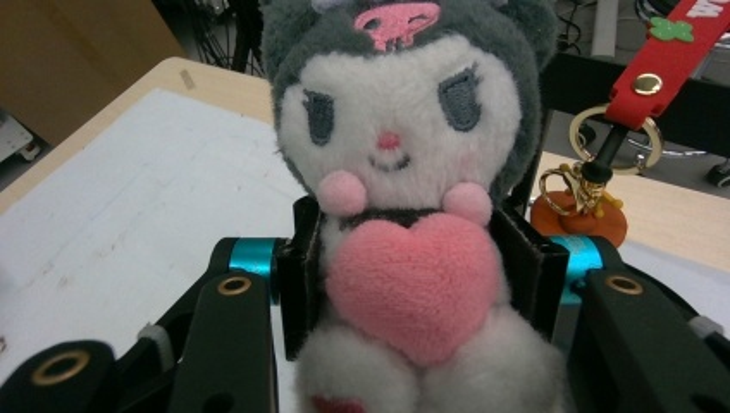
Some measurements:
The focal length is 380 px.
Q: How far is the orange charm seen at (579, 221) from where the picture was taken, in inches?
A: From the lens, the orange charm seen at (579, 221) is about 6.8 in away.
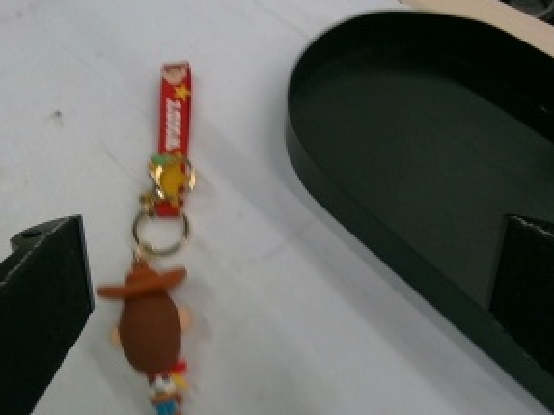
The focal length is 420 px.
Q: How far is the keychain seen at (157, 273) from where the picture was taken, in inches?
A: From the lens, the keychain seen at (157, 273) is about 7.6 in away.
